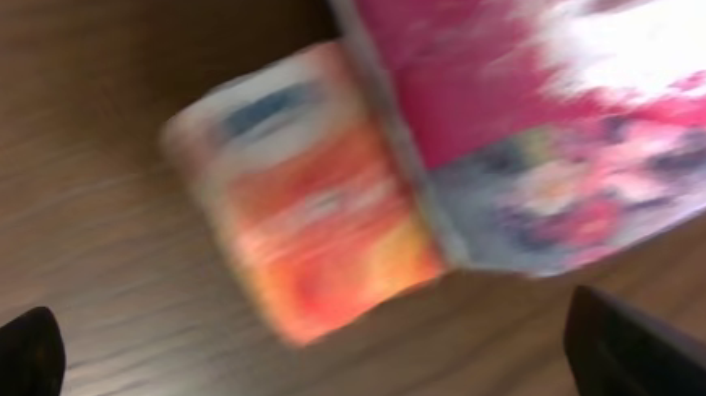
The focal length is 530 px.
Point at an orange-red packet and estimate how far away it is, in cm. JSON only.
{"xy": [278, 146], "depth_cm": 13.7}
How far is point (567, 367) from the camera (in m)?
0.187
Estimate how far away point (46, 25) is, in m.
0.159
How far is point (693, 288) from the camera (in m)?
0.195
